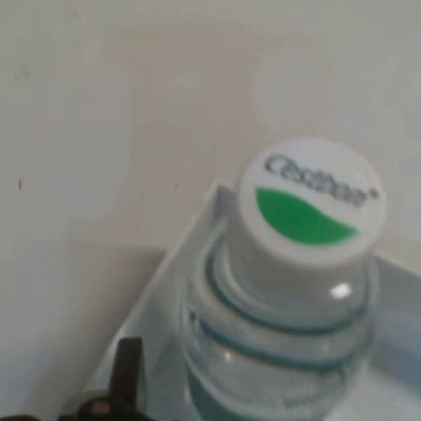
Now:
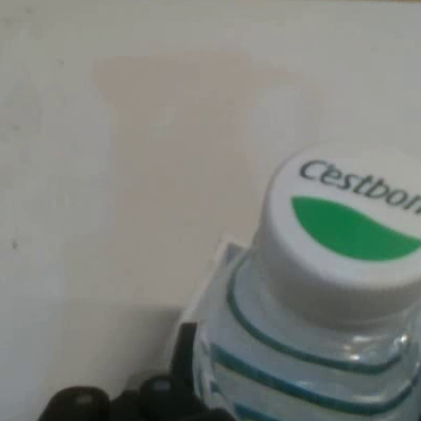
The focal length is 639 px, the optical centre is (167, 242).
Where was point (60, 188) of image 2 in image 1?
[65, 134]
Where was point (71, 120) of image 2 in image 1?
[79, 70]
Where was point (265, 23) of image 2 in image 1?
out of view
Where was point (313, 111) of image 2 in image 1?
[311, 75]
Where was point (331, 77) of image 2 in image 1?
[331, 43]
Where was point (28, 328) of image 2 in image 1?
[27, 261]
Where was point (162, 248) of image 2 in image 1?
[158, 196]
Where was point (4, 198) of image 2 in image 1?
[11, 141]
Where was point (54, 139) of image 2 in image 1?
[62, 87]
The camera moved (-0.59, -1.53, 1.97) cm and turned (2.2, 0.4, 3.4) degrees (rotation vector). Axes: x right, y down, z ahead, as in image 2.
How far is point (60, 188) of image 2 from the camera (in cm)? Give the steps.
Same point in image 1: (65, 134)
Lens distortion: small
Corrected for the turn = (65, 134) rotated by (-2.2, -0.4, -3.4) degrees = (56, 165)
Shift in y = 165 - 188 = -23 px
Pixels from centre = 165 - 242 = -77 px
Depth = (focal length × move down - pixels from centre × move ahead) / shift = (639 × (-1.53) - (-77) × 1.97) / (-23) = (-977.67 - (-151.69)) / (-23) = -825.98 / (-23) = 35.9 cm
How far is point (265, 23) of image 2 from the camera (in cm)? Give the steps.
Same point in image 1: out of view, so can't triangulate
Depth by eye ≈ 40.8 cm
